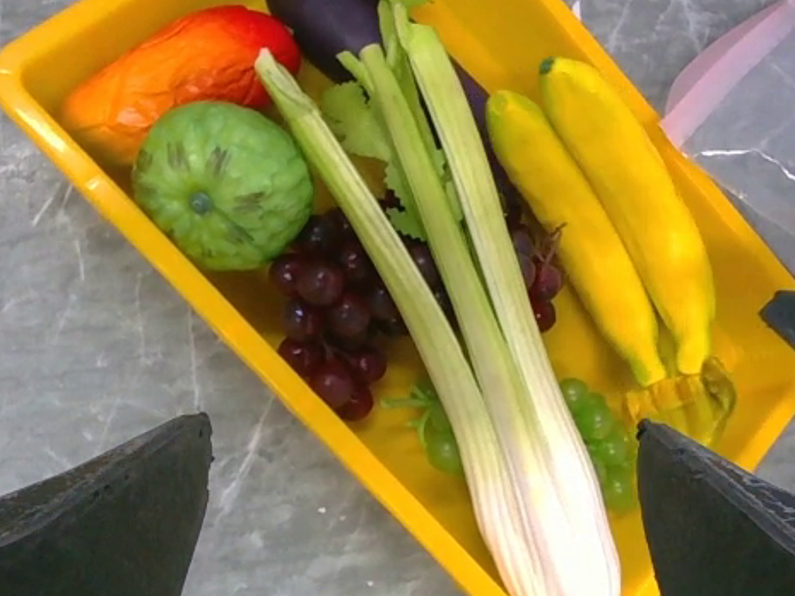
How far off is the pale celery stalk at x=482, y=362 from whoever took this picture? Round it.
About 13 in.
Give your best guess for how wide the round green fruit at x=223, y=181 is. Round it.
About 3 in.
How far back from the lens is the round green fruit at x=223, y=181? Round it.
About 12 in.
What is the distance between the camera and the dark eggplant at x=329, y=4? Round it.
About 14 in.
